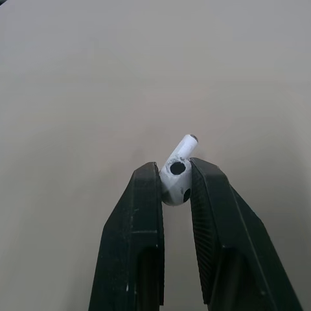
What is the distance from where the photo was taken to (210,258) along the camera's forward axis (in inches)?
2.51

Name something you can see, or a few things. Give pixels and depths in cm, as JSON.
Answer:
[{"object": "white earbud", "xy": [176, 177], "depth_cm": 9.1}]

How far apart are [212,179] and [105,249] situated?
0.036 metres

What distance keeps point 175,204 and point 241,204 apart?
3.0 cm

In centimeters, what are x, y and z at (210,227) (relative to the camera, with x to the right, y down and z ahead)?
(1.4, 1.8, 6.4)

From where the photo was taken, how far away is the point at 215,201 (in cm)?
6.8

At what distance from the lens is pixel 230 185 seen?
0.240 ft

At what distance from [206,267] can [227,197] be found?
0.063ft

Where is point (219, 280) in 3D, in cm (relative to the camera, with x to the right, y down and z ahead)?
(1.6, 3.1, 6.4)

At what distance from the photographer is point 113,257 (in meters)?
0.060

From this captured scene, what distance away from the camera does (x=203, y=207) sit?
71mm

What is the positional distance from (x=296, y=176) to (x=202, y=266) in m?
0.089

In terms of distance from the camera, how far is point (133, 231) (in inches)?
2.48

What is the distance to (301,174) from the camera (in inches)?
5.25

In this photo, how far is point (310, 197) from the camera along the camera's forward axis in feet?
0.411
